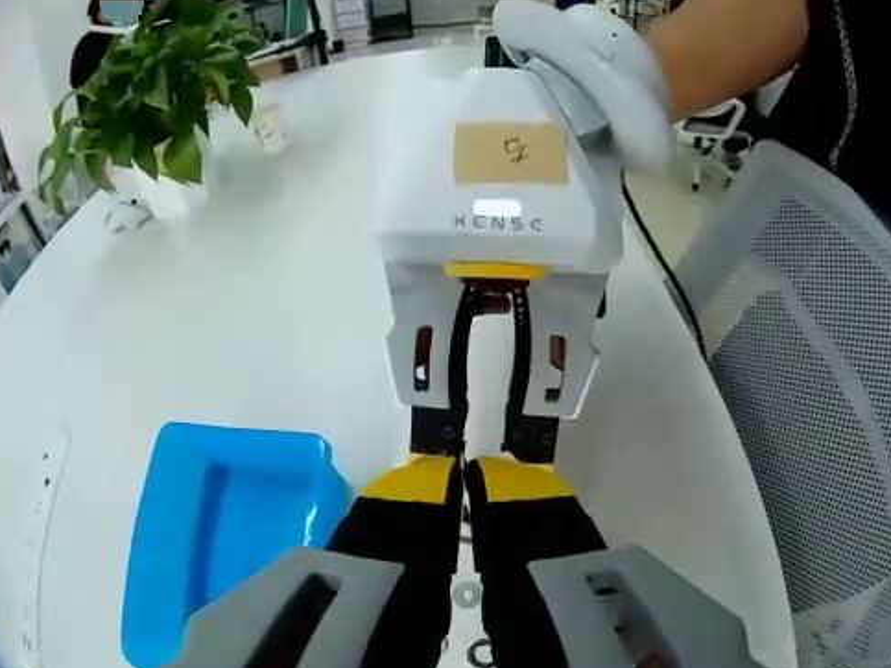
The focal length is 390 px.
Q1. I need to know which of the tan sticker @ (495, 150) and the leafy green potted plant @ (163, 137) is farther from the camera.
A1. The leafy green potted plant.

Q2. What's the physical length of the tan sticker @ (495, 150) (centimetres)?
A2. 2.4cm.

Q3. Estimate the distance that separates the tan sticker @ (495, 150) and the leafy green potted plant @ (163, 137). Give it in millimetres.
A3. 518mm.

